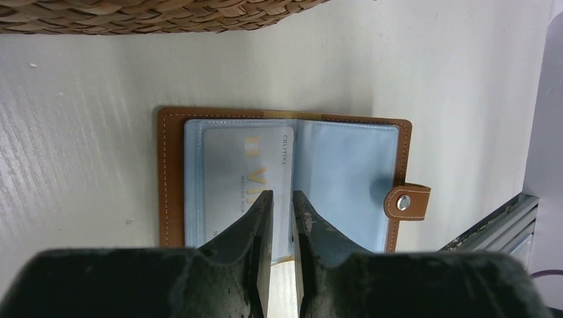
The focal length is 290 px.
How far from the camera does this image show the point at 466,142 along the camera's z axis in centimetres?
32.4

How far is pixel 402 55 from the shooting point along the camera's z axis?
233mm

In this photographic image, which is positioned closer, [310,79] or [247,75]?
[247,75]

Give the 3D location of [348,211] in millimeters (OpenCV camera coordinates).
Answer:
(40, 33, 181)

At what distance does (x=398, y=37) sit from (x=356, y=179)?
12.8 cm

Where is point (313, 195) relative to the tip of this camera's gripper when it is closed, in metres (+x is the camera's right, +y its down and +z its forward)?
(0.019, 0.004, 0.028)

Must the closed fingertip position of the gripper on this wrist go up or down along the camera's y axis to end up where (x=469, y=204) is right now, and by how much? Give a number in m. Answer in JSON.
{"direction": "down", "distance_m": 0.038}

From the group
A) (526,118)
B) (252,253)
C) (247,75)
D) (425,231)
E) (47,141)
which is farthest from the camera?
(526,118)

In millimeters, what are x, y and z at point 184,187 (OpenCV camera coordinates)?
(-52, 14, 148)

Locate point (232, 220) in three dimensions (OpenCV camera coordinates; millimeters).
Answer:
(-31, 35, 164)

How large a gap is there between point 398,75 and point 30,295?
0.251 metres

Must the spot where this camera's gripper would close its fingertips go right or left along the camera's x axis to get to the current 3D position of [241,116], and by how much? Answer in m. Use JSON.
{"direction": "left", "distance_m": 0.023}

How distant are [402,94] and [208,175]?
0.178m

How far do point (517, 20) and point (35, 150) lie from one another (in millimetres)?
467

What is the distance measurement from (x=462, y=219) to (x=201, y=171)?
343 millimetres

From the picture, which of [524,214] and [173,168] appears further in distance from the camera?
[524,214]

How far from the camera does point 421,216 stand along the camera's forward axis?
6.93 inches

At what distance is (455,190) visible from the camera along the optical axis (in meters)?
0.330

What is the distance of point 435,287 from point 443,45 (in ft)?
0.959

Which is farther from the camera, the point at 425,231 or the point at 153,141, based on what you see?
the point at 425,231

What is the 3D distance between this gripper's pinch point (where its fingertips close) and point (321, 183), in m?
0.037

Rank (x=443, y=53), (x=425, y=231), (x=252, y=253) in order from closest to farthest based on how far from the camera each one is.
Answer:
1. (x=252, y=253)
2. (x=443, y=53)
3. (x=425, y=231)

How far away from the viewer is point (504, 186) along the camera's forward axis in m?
0.417

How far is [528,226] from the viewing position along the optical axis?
0.512m

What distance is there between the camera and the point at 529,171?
0.518m

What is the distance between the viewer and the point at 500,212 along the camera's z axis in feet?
1.428

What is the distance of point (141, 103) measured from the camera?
0.135 metres
